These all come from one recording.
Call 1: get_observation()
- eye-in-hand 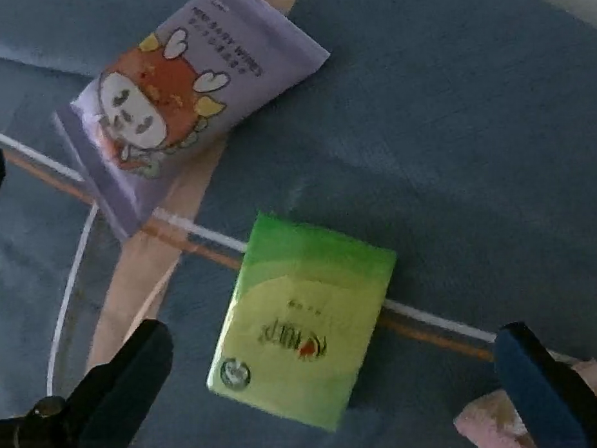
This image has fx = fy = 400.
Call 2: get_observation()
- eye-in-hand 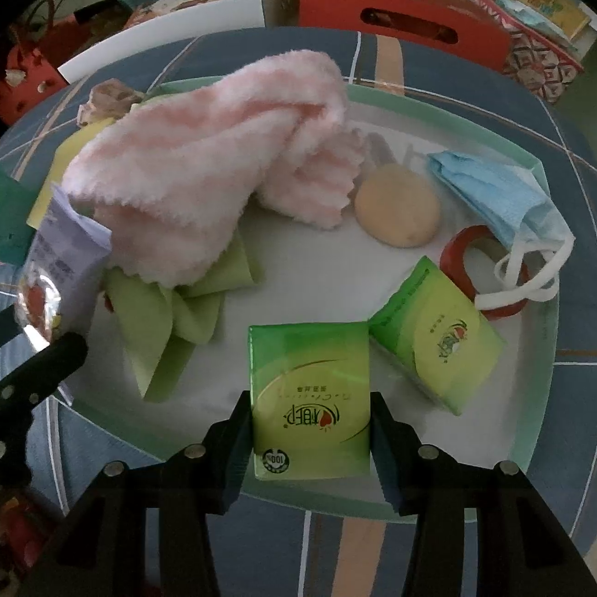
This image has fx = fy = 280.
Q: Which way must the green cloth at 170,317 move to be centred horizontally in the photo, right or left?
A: Right.
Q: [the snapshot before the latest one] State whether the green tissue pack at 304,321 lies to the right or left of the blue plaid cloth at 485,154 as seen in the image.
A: Left.
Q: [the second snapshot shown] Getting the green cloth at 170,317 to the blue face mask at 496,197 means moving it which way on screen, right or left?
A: Right.
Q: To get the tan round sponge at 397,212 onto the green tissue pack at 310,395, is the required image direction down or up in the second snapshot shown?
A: Down.
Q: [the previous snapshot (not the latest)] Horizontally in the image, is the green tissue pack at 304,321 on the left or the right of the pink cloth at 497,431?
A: Left.
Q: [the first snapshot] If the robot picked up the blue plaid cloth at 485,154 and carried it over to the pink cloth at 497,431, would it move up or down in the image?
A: Down.
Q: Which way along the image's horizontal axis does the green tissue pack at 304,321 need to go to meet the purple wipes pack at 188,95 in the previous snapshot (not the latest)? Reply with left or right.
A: Left.
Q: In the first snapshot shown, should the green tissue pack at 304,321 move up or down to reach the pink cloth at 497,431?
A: Down.
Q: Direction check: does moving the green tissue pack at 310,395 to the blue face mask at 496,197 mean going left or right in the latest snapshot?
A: Right.
